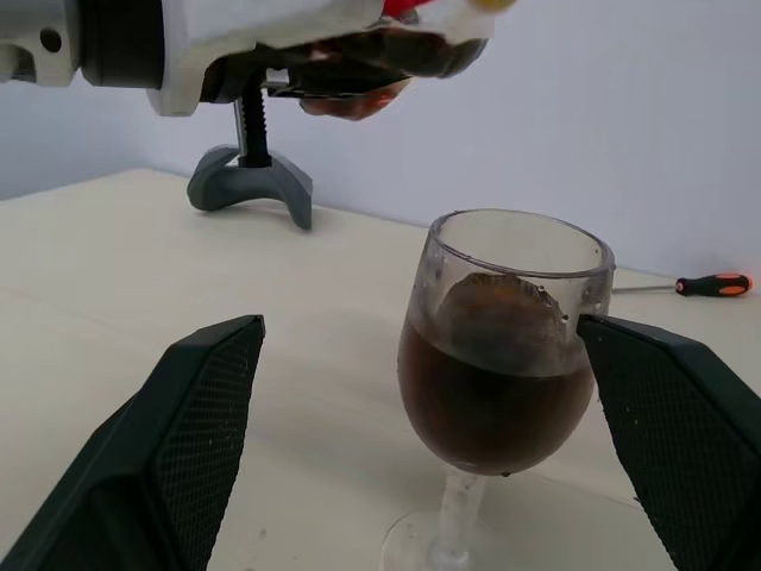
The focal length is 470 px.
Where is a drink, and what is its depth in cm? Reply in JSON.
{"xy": [490, 422], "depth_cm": 15.2}
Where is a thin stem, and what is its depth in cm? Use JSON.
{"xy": [450, 553], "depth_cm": 24.3}
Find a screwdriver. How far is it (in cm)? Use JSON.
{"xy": [722, 284], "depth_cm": 54.8}
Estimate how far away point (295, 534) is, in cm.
24.6
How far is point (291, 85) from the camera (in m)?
0.172
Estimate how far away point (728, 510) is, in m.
0.062
